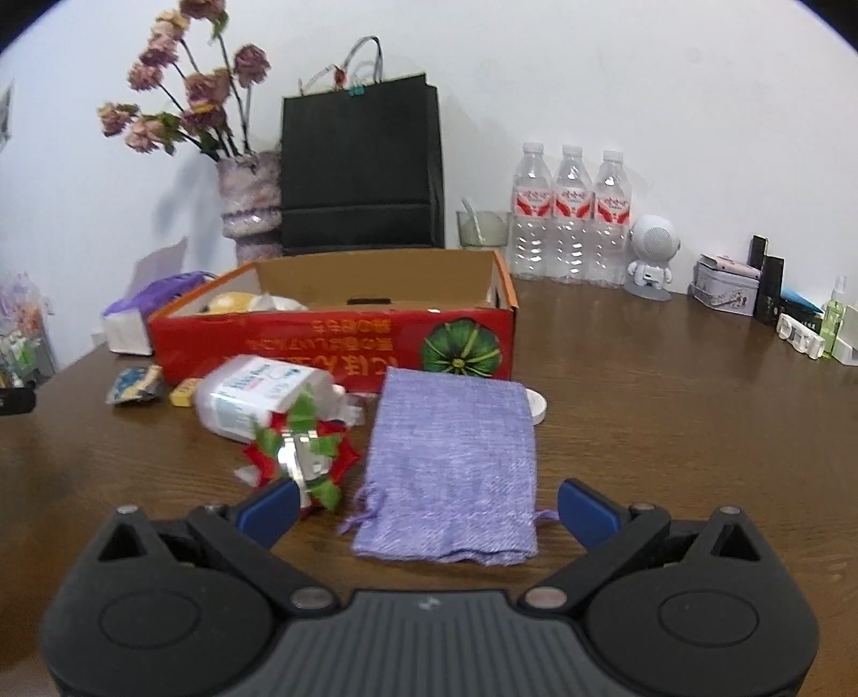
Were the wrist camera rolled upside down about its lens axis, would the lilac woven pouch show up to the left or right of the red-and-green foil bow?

Left

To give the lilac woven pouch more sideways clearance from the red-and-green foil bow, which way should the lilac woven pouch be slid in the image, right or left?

Right

